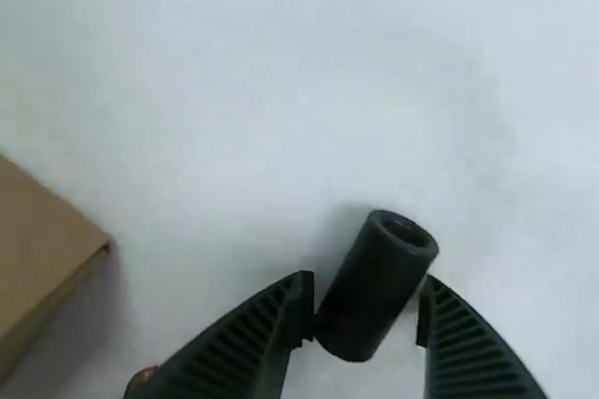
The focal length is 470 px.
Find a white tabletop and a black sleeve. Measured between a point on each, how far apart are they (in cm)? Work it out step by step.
White tabletop: at (499, 97), depth ≈ 10.3 cm
Black sleeve: at (374, 286), depth ≈ 11.3 cm
Gap in the image plane ≈ 5.0 cm
Depth gap = 11.3 - 10.3 = 1.0 cm
Straight-line distance = sqrt(gap in the image plane^2 + depth gap^2) = sqrt(5.0^2 + 1.0^2) = 5.1 cm
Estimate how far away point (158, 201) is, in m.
0.116
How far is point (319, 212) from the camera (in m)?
0.115
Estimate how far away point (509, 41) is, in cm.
9.8
